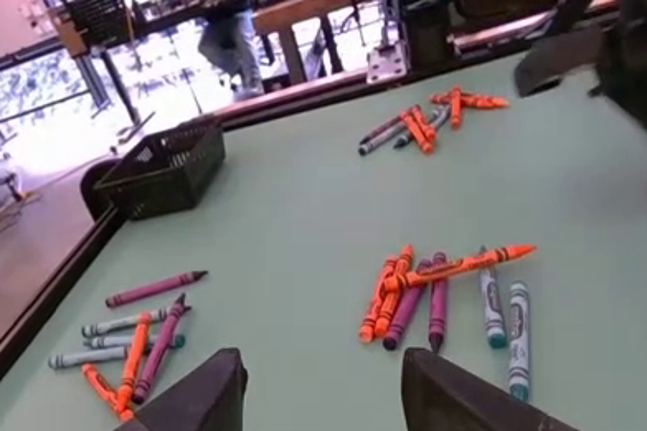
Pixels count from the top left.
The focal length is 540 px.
distance from fingertips to the orange-red crayon located at (444, 269): 24.0 cm
the orange crayon located at (405, 261) left or right of hand: right
gripper tip distance to the blue-grey crayon located at (519, 291): 22.9 cm
